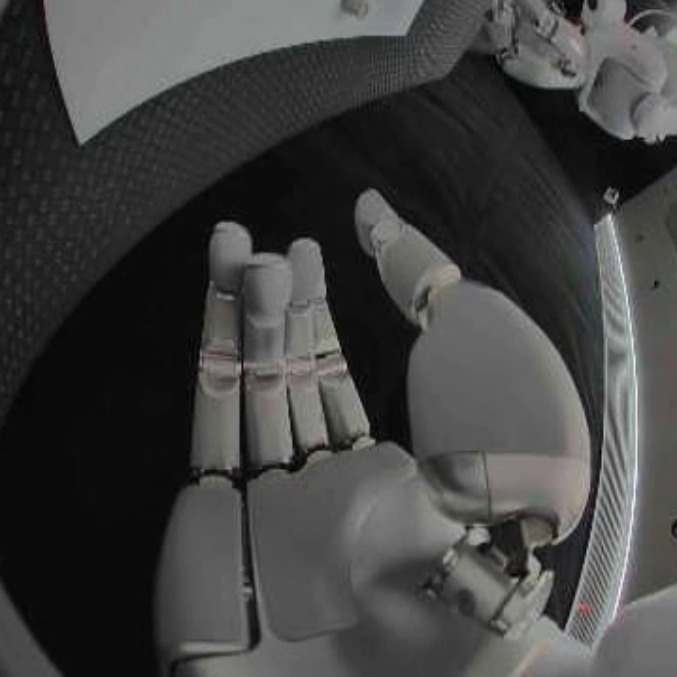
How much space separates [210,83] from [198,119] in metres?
0.028

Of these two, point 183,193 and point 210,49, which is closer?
point 210,49

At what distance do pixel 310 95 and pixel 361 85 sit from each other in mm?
117

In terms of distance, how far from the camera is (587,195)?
73.15 inches

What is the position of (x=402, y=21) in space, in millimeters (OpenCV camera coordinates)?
(74, -343, 226)

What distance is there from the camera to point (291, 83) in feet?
0.695

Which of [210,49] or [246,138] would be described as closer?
[210,49]

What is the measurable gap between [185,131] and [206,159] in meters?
0.045

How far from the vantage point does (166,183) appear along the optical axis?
7.31 inches

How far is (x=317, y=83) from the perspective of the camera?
0.789 ft

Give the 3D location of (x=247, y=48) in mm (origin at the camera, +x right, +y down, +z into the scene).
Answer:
(-79, -175, 139)

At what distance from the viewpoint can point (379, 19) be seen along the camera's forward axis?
0.658 feet

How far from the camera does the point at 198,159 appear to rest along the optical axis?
0.199m

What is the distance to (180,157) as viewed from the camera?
17.9 cm

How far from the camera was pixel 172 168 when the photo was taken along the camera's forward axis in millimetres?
180

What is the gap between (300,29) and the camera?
155mm

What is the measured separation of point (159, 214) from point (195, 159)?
0.181ft

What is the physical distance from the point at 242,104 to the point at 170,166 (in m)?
0.079

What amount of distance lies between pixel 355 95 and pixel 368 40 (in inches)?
3.79

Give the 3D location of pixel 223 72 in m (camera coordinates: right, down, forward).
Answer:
(-0.098, -0.161, 0.146)
